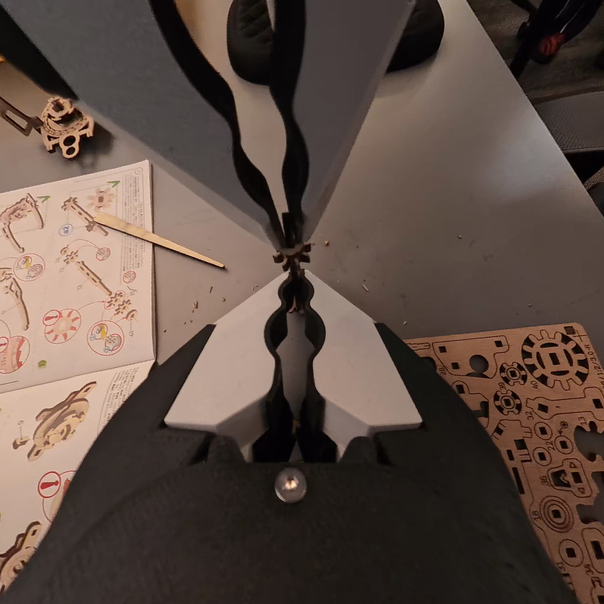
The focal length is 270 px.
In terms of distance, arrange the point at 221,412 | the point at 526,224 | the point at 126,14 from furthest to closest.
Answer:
the point at 526,224 → the point at 221,412 → the point at 126,14

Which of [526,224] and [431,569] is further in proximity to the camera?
[526,224]

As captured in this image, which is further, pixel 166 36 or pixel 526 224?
pixel 526 224

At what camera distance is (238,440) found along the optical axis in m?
0.070

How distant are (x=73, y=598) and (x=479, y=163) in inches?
10.11

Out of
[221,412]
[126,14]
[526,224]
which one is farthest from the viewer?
[526,224]

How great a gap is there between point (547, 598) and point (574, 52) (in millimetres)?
1943

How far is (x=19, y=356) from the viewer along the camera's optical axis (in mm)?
159

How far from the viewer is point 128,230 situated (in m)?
0.182

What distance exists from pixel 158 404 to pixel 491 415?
15.0 cm

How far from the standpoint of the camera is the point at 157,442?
0.201ft

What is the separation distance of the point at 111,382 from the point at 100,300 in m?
0.055

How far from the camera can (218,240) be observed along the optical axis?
0.180 m

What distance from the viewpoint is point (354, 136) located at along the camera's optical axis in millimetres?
65

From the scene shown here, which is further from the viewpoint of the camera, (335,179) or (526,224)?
(526,224)

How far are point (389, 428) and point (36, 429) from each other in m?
0.171

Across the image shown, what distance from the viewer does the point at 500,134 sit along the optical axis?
0.637ft

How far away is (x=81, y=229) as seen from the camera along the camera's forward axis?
188mm

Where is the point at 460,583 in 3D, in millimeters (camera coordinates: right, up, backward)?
(23, -41, -40)

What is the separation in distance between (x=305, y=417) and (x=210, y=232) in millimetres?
131

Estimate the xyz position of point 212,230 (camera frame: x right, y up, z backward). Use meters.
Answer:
(-0.061, 0.049, -0.182)

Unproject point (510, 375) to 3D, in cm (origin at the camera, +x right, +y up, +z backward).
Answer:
(10.7, -3.8, -14.1)

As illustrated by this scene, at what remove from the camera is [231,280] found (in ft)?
0.557
